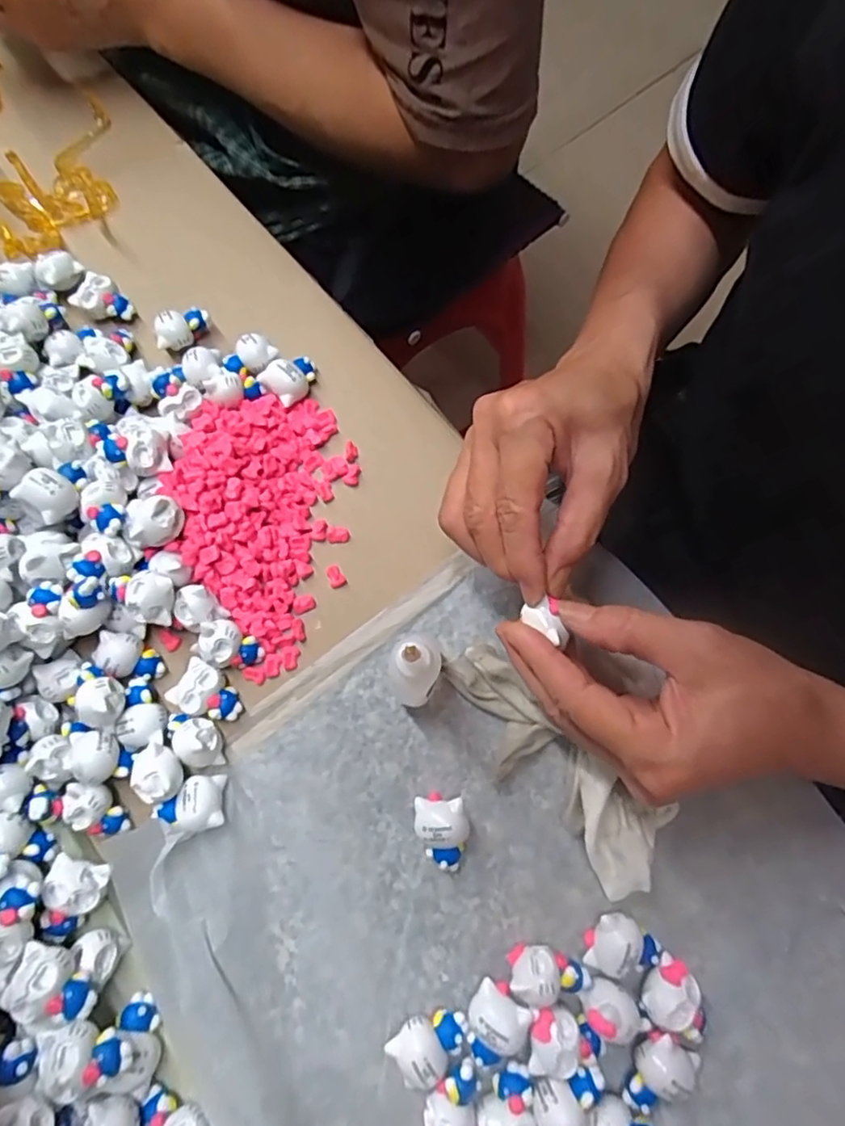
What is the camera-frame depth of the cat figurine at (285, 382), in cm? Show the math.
Edge pixels: (268, 364), (307, 397)
True span across the line of sight ≈ 3.0 cm
Apparent span = √((307 - 268)² + (397 - 364)²) = 51 px
Focal length ≈ 610 px
Depth = focal length · true span / apparent span = 610 · 3.0 / 51 = 35.9 cm
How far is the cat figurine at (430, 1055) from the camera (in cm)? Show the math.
Edge pixels: (462, 1014), (403, 1079)
True span across the line of sight ≈ 3.9 cm
Apparent span = √((462 - 403)² + (1079 - 1014)²) = 88 px
Depth = focal length · true span / apparent span = 610 · 3.9 / 88 = 27.0 cm
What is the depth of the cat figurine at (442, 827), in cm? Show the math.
Edge pixels: (439, 795), (439, 869)
True span across the line of sight ≈ 3.5 cm
Apparent span = 869 - 795 = 74 px
Depth = focal length · true span / apparent span = 610 · 3.5 / 74 = 28.9 cm
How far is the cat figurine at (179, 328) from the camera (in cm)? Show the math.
Edge pixels: (153, 323), (213, 323)
True span across the line of sight ≈ 3.6 cm
Apparent span = 213 - 153 = 60 px
Depth = focal length · true span / apparent span = 610 · 3.6 / 60 = 36.6 cm
